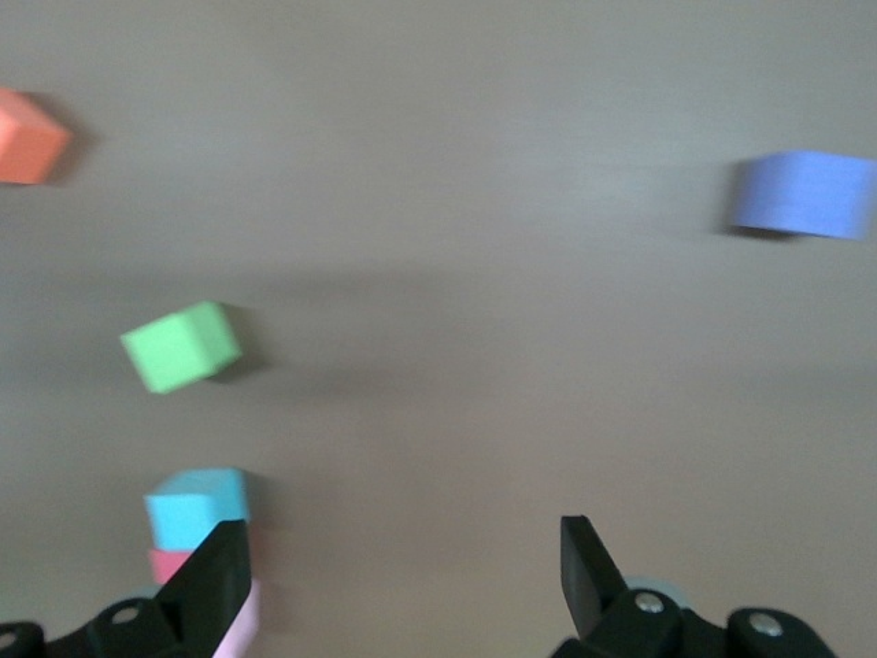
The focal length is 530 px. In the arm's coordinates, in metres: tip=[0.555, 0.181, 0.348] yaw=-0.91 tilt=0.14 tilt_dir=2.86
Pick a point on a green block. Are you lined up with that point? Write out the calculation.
Green block: at (182, 347)
Spot straight below the gripper: (467, 322)
Error right in the picture ≈ -0.249 m
Error up in the picture ≈ -0.012 m
Picture right, in the arm's axes = (cos(yaw), sin(yaw)) = (cos(-0.91), sin(-0.91)) = (0.614, -0.790)
Picture up, in the arm's axes = (-sin(yaw), cos(yaw)) = (0.790, 0.614)
Move = error right × picture right + error up × picture up = -0.249 × (0.614, -0.790) + (-0.012) × (0.790, 0.614) = (-0.162, 0.189) m
Target = tip + move = (0.555, 0.181) + (-0.162, 0.189) = (0.393, 0.370) m
Length of the move = √((-0.162)² + 0.189²) = 0.249 m
Lined up (within 0.02 m)? 0.249 ≥ 0.02, so no
